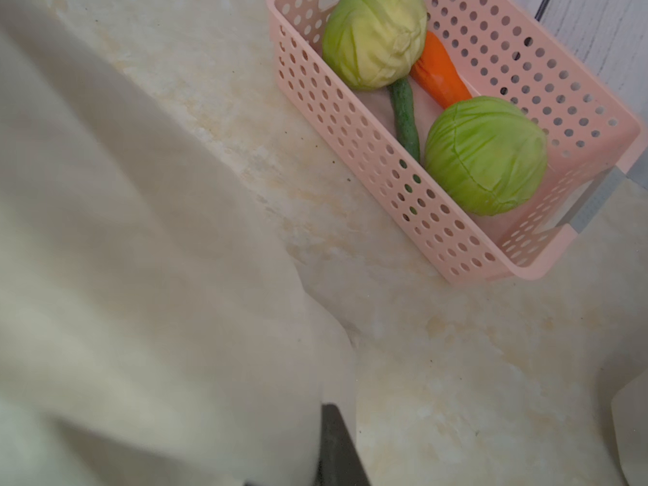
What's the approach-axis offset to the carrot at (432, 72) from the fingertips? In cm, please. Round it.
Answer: 30 centimetres
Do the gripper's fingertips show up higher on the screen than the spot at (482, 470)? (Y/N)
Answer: Y
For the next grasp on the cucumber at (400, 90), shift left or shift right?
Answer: right
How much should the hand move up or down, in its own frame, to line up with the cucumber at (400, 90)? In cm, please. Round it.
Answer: up by 6 centimetres
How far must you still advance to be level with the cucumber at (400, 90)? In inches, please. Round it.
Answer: 11 inches
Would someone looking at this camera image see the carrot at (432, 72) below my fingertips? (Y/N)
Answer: N
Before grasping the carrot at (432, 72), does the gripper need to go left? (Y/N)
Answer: N
